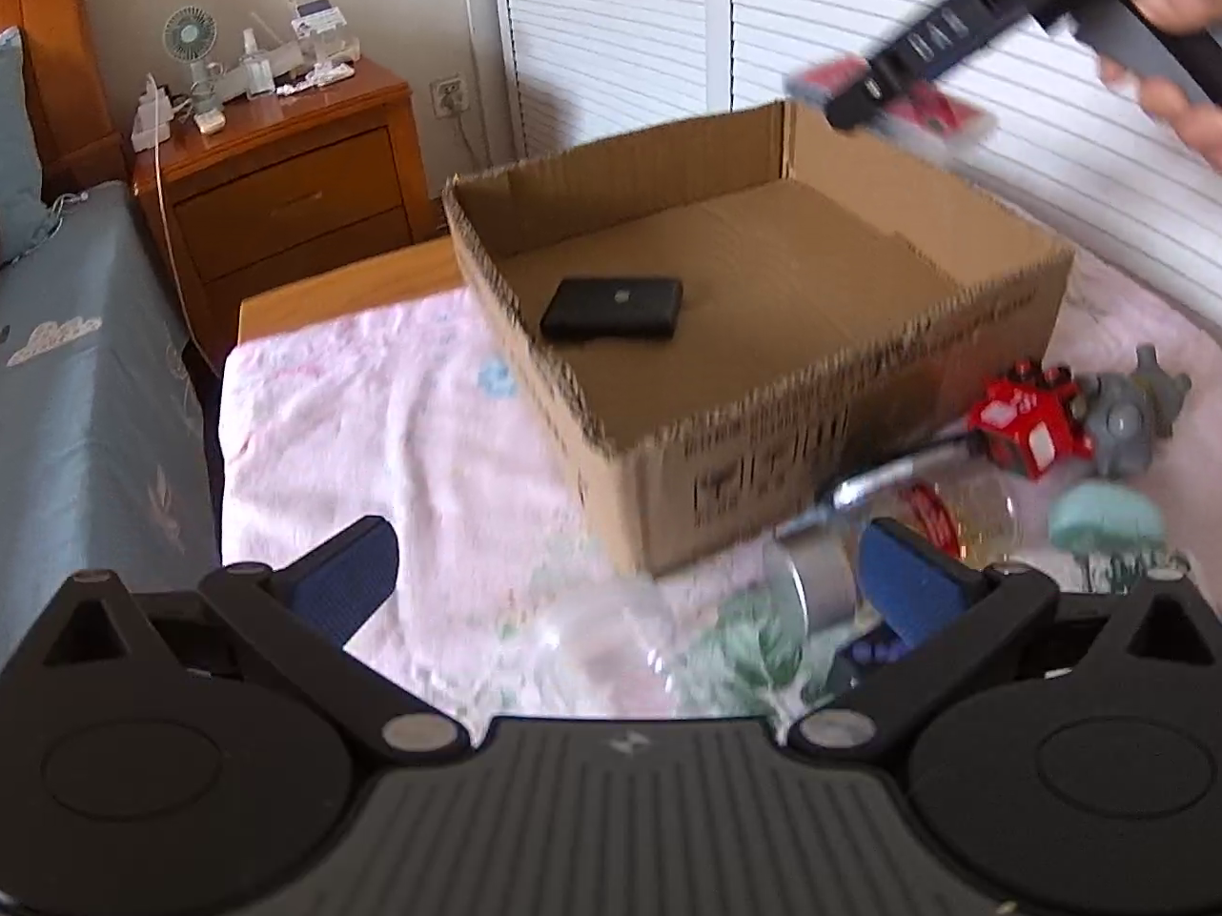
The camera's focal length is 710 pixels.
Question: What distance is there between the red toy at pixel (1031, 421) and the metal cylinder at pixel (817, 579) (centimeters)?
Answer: Close to 12.4cm.

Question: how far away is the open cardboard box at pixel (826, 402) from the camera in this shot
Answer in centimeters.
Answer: Depth: 25.0cm.

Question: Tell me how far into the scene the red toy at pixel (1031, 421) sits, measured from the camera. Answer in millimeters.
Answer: Depth: 261mm.

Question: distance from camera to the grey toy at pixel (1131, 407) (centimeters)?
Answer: I'd say 26.1cm.

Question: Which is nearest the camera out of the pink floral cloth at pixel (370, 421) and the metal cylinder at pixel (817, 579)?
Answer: The metal cylinder, by the look of it.

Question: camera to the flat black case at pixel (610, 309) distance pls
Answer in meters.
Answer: Approximately 0.358m.

